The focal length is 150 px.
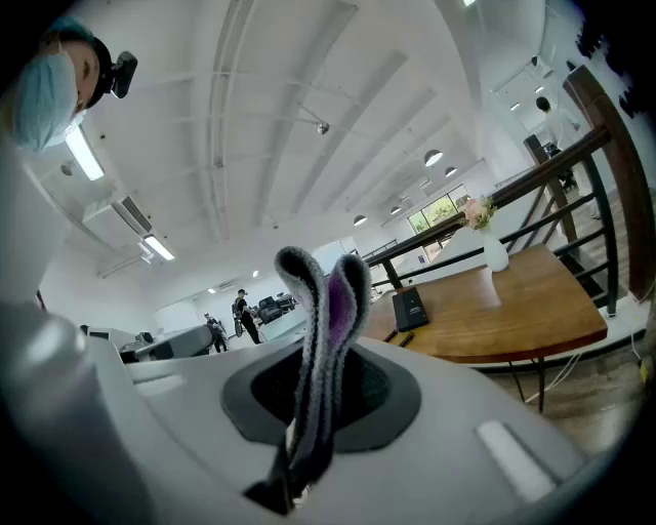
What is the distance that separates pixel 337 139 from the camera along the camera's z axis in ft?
11.336

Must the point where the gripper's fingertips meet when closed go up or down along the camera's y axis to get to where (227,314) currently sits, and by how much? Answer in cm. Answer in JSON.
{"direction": "down", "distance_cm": 210.7}

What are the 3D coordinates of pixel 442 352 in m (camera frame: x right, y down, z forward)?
(0.386, 0.308, 0.410)

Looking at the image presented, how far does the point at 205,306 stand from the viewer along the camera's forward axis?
5.220 meters

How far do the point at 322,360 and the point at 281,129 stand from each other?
388.1cm

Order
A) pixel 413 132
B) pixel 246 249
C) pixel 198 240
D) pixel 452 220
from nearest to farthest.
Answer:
1. pixel 452 220
2. pixel 413 132
3. pixel 198 240
4. pixel 246 249

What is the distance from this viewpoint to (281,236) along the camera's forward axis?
5.939 metres

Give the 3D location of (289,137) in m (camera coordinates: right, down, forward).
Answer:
(-0.800, -2.595, 2.731)

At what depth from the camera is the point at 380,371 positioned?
66 mm

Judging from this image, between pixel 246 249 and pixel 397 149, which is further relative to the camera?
pixel 246 249

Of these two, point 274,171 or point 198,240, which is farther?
point 198,240

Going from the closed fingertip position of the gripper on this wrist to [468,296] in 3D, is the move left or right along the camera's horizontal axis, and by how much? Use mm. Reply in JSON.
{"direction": "right", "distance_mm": 659}

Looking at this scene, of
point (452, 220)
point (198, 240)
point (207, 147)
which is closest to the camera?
point (452, 220)

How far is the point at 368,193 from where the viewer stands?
19.707 feet

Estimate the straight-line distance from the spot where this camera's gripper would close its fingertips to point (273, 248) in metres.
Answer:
6.080

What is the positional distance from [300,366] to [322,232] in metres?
6.408

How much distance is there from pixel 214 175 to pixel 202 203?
1.070m

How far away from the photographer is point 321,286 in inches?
3.37

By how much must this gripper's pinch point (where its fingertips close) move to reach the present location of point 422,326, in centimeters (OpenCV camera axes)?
(43.5, 24.2, 50.0)

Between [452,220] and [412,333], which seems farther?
[452,220]

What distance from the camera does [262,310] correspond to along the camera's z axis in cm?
353.4

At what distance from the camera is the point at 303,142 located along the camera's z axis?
317.0cm

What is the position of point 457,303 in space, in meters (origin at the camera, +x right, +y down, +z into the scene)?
(0.604, 0.195, 0.587)

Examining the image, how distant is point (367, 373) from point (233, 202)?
4.959m

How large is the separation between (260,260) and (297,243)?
157.9cm

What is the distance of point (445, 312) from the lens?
592 mm

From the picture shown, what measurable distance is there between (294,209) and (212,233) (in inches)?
120.22
